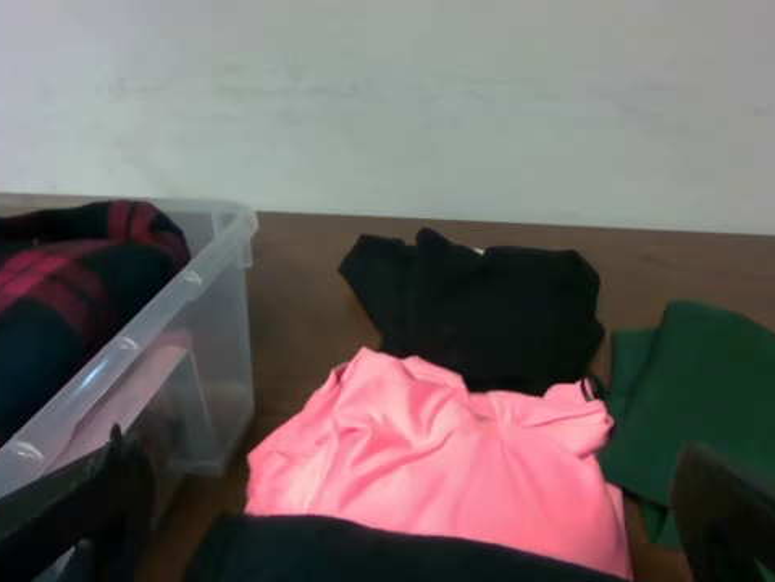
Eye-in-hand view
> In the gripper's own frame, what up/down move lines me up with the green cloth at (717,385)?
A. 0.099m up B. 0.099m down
B
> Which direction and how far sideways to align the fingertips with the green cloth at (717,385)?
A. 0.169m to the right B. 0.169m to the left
A
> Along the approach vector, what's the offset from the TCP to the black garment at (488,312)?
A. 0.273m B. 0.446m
A
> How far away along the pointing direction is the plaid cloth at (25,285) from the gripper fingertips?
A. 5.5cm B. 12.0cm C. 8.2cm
B
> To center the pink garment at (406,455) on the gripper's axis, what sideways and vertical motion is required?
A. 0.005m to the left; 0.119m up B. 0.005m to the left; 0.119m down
B
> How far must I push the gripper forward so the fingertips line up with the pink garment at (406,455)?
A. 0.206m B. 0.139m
B
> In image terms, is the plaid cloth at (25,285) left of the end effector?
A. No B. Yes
B
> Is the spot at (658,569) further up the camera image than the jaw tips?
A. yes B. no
B
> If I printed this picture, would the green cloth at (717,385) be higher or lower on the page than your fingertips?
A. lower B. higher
B
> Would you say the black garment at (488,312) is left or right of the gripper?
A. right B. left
A
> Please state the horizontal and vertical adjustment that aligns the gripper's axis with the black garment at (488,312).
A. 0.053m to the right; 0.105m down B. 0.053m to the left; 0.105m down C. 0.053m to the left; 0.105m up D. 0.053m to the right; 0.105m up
A
